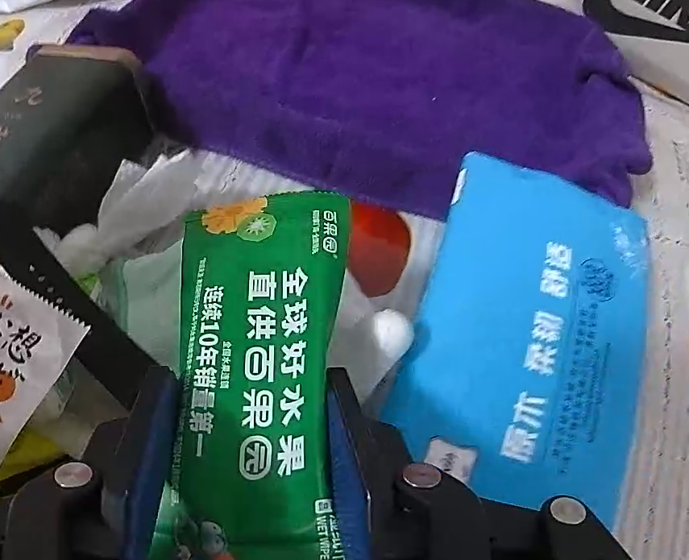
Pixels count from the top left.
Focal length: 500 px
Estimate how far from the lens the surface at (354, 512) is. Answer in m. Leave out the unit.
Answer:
0.082
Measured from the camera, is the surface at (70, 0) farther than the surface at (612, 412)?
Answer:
yep
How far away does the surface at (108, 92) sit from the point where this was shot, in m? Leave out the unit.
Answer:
0.214
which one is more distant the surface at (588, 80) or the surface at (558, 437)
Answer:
surface at (588, 80)
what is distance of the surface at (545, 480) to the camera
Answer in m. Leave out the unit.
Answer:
0.128
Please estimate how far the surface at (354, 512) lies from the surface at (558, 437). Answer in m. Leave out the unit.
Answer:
0.082
